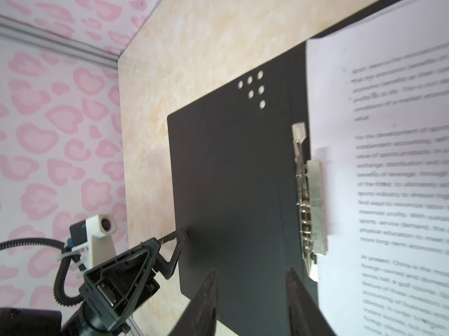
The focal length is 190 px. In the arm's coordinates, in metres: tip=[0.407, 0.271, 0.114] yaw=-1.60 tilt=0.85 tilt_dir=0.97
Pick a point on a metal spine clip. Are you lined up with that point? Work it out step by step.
Metal spine clip: at (311, 205)
Where the gripper would land if lowered straight down: (326, 227)
Gap right in the image ≈ -0.013 m
Gap up in the image ≈ 0.016 m
Image right, in the arm's axes = (cos(yaw), sin(yaw)) = (cos(-1.60), sin(-1.60)) = (-0.029, -1.000)
Image up, in the arm's axes = (-sin(yaw), cos(yaw)) = (1.000, -0.029)
Move = gap right × image right + gap up × image up = -0.013 × (-0.029, -1.000) + 0.016 × (1.000, -0.029) = (0.016, 0.013) m
New position = tip + move = (0.407, 0.271) + (0.016, 0.013) = (0.423, 0.284) m
Distance to move = √(0.016² + 0.013²) = 0.021 m
Lined up (within 0.02 m)? 0.021 ≥ 0.02, so no
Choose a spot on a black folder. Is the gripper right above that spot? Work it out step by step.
Black folder: at (229, 177)
Where the gripper would land if lowered straight down: (326, 227)
Gap right in the image ≈ -0.125 m
Gap up in the image ≈ 0.034 m
Image right, in the arm's axes = (cos(yaw), sin(yaw)) = (cos(-1.60), sin(-1.60)) = (-0.029, -1.000)
Image up, in the arm's axes = (-sin(yaw), cos(yaw)) = (1.000, -0.029)
Move = gap right × image right + gap up × image up = -0.125 × (-0.029, -1.000) + 0.034 × (1.000, -0.029) = (0.038, 0.124) m
New position = tip + move = (0.407, 0.271) + (0.038, 0.124) = (0.445, 0.395) m
Distance to move = √(0.038² + 0.124²) = 0.130 m
Lined up (within 0.02 m)? 0.130 ≥ 0.02, so no
